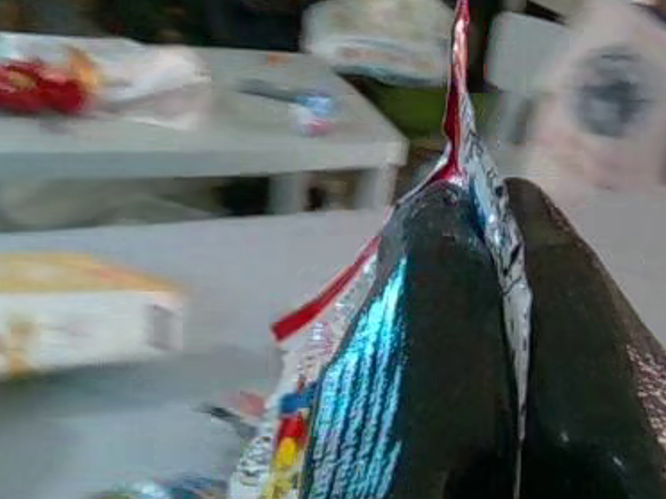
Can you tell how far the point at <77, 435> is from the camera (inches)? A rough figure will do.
About 11 in from the camera.
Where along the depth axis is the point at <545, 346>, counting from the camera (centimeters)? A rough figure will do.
About 6 cm.
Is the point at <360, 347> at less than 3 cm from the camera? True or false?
False
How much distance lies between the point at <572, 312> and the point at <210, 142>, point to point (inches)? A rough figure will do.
About 44 in.
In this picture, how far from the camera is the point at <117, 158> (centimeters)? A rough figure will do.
Depth: 108 cm.
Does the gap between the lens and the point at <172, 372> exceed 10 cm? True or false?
True
